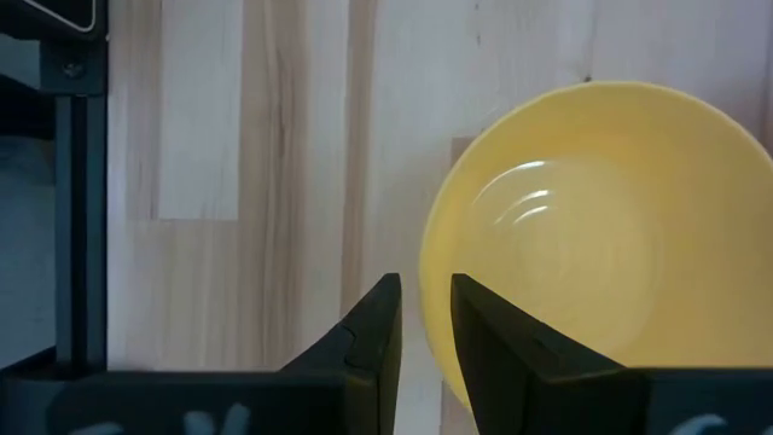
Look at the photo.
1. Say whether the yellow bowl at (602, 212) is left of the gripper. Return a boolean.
False
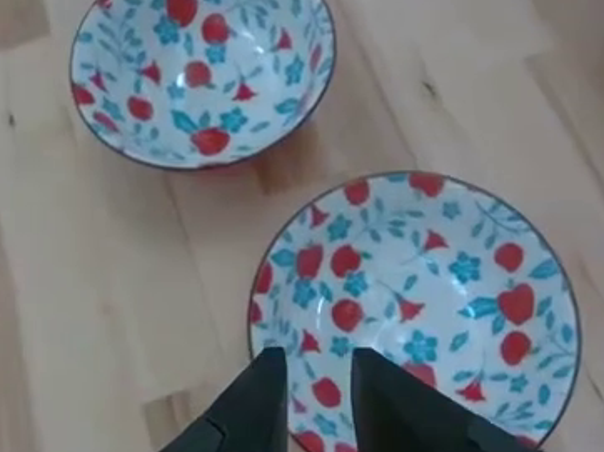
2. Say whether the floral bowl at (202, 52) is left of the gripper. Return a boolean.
True
